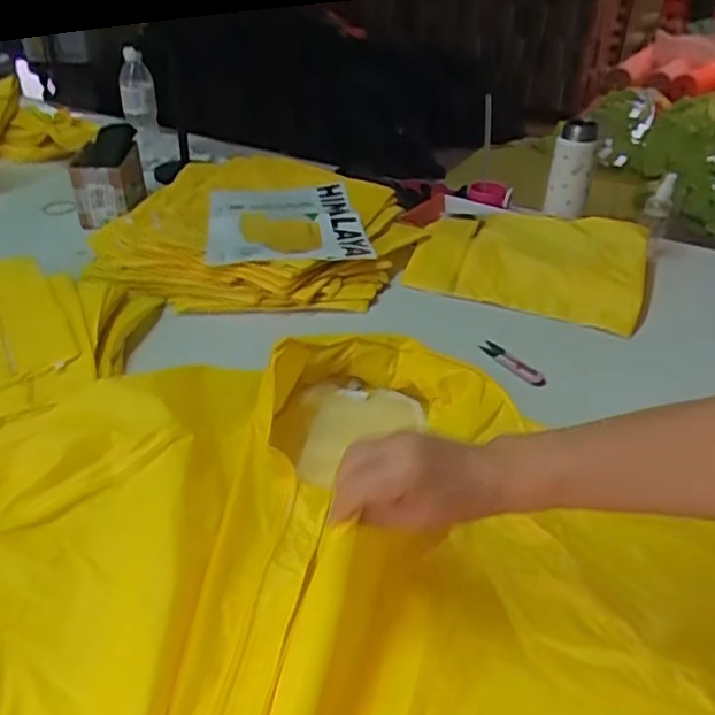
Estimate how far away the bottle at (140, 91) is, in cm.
126.5
